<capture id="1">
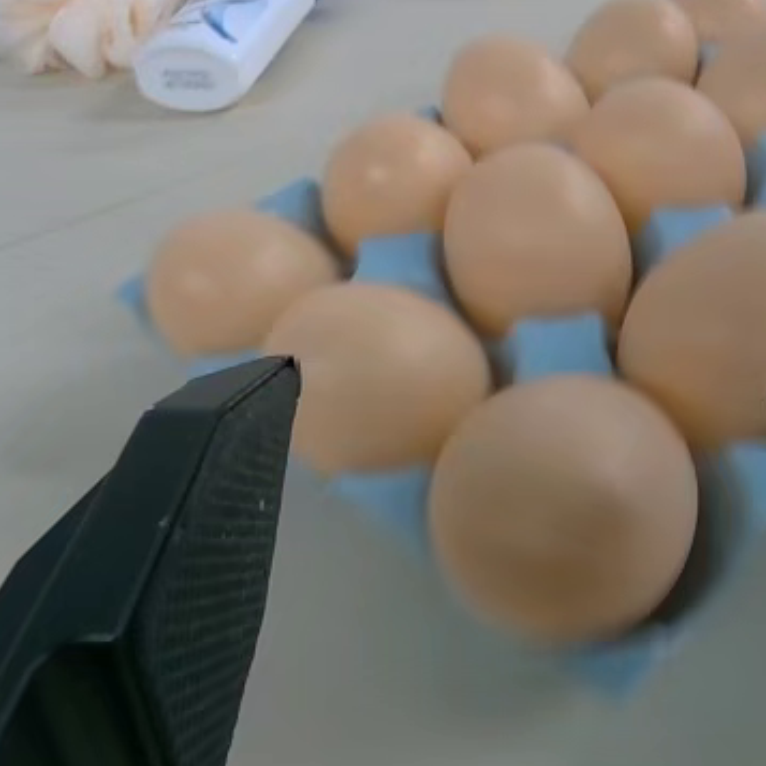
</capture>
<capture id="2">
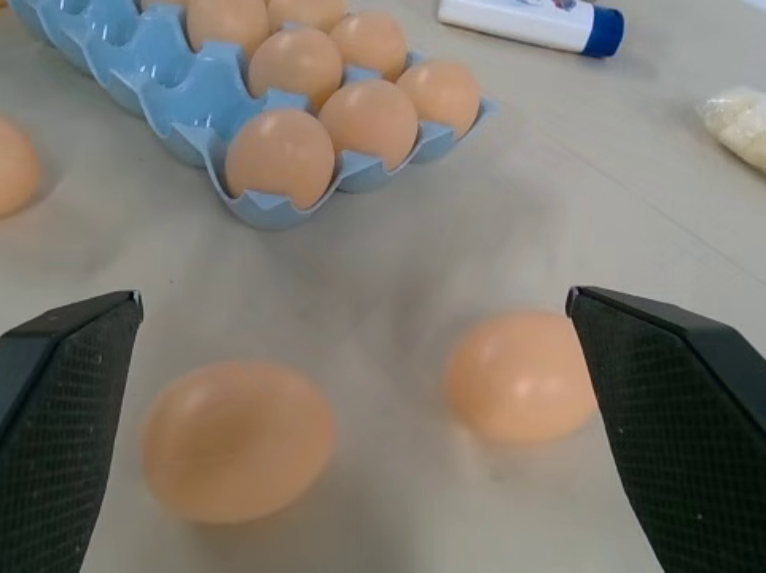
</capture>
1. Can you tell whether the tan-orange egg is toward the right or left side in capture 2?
left
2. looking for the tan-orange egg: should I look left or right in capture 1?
right
